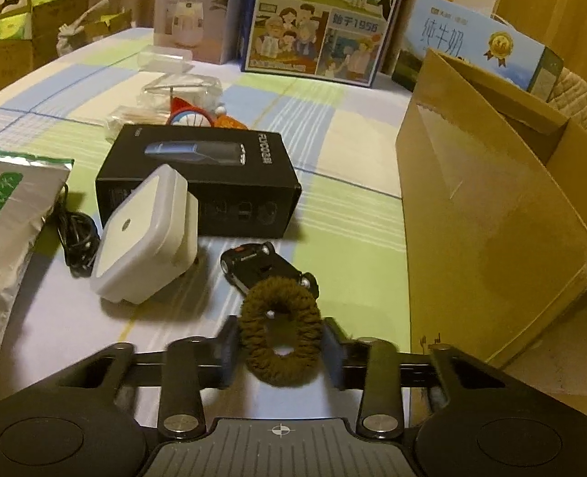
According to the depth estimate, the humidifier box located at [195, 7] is 41 centimetres from the camera.
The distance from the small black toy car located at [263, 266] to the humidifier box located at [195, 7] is 45 centimetres.
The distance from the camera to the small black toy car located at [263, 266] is 19 centimetres.
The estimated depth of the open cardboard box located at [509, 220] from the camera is 12 centimetres.
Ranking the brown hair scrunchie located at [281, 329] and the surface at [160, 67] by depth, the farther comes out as the surface at [160, 67].
